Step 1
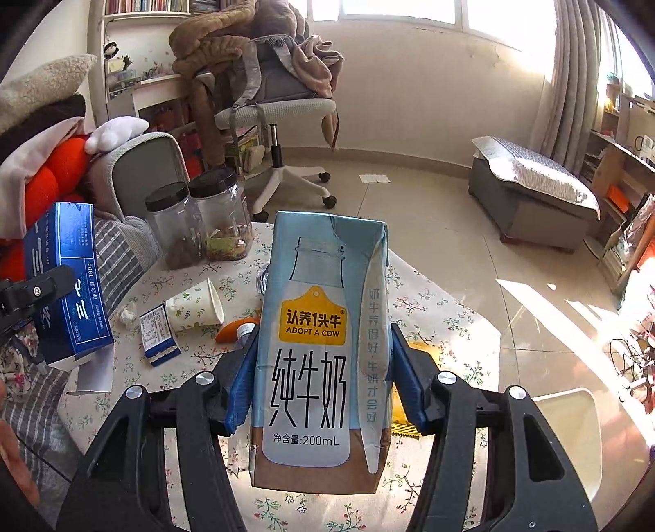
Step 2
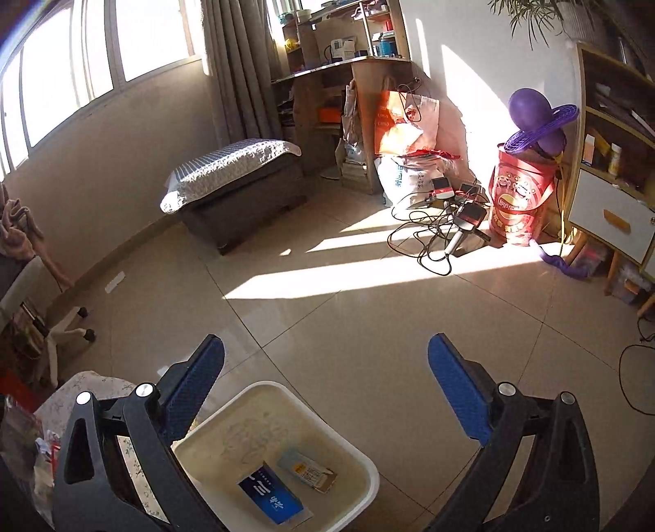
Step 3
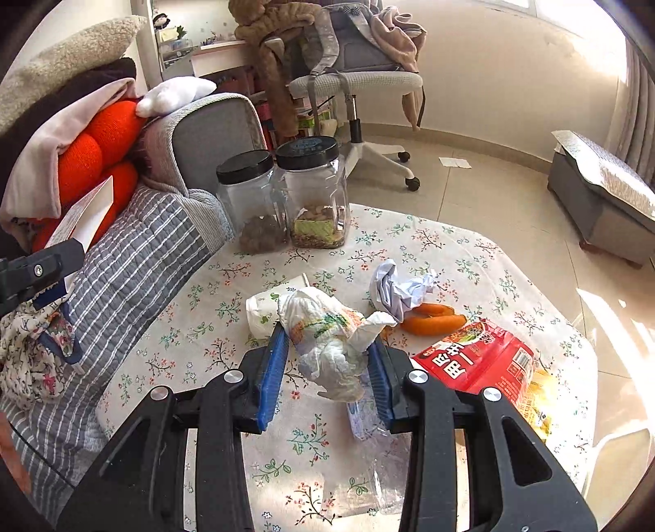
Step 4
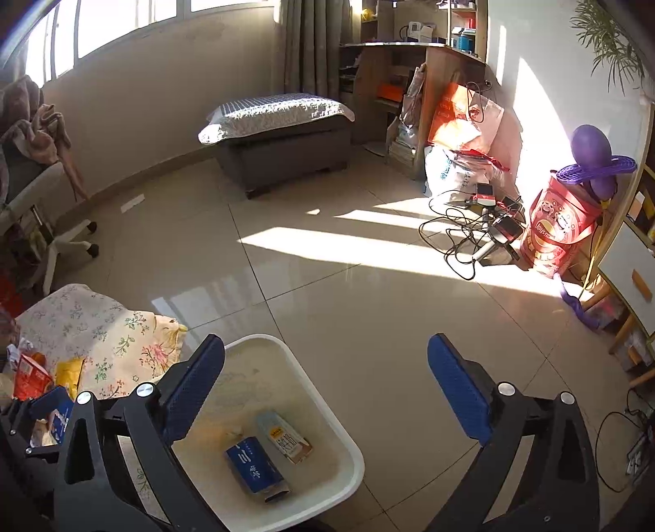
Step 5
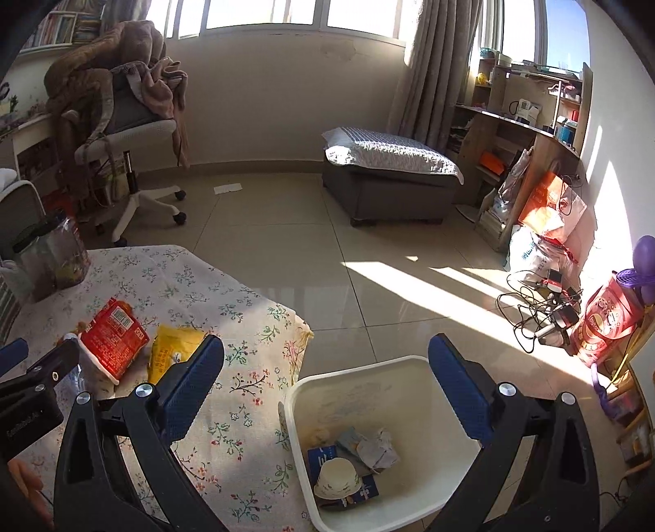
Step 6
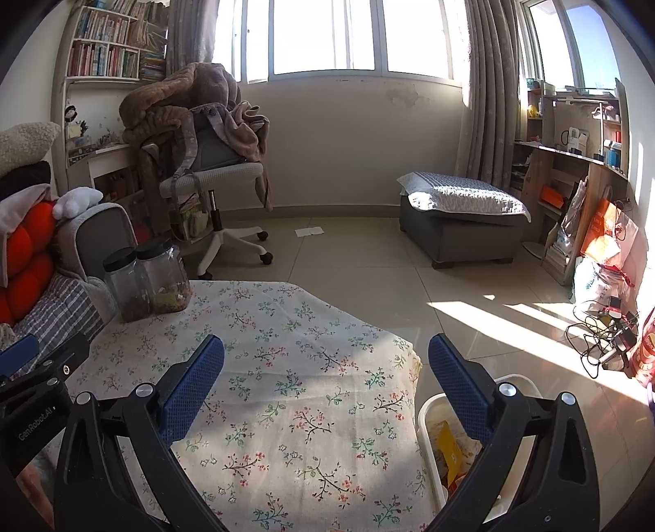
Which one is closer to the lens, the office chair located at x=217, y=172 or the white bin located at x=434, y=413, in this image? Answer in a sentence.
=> The nearer to the camera, of the office chair located at x=217, y=172 and the white bin located at x=434, y=413, is the white bin.
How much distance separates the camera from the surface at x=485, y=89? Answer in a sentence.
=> The surface at x=485, y=89 lies at roughly 108.3 centimeters from the camera.
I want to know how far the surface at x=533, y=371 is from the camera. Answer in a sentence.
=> The distance from the camera to the surface at x=533, y=371 is 55.4 centimeters.
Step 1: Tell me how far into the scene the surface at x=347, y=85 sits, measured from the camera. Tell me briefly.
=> The depth of the surface at x=347, y=85 is 135.3 centimeters.
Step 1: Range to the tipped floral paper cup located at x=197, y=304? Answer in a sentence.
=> The range from the camera to the tipped floral paper cup located at x=197, y=304 is 32.7 centimeters.
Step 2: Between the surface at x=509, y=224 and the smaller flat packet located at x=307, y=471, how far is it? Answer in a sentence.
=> The direct distance between the smaller flat packet located at x=307, y=471 and the surface at x=509, y=224 works out to 99.3 centimeters.
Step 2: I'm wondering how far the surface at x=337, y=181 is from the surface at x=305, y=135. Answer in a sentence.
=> The straight-line distance between the surface at x=305, y=135 and the surface at x=337, y=181 is 40.8 centimeters.
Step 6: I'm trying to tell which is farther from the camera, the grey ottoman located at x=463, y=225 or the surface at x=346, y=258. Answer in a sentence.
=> Of the pair the grey ottoman located at x=463, y=225 and the surface at x=346, y=258, the one farther out is the surface at x=346, y=258.
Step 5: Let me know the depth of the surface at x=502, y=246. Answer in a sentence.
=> The surface at x=502, y=246 appears at a camera distance of 111.4 centimeters.
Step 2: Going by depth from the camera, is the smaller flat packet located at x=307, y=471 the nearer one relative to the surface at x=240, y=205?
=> Yes.
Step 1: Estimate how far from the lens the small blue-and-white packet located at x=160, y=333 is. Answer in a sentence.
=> The small blue-and-white packet located at x=160, y=333 sits 31.8 centimeters from the camera.
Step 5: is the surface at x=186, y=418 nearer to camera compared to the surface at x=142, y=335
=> Yes.
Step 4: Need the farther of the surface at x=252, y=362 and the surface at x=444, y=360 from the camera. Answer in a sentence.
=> Checking the surface at x=252, y=362 against the surface at x=444, y=360, the farther from the camera turns out to be the surface at x=252, y=362.
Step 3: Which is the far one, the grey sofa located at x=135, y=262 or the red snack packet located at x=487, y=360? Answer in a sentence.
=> Of the grey sofa located at x=135, y=262 and the red snack packet located at x=487, y=360, the more distant from the viewpoint is the grey sofa.
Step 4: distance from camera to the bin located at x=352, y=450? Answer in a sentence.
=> The distance between the lens and the bin located at x=352, y=450 is 19.8 centimeters.
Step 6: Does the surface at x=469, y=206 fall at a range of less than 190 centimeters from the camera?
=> Yes.
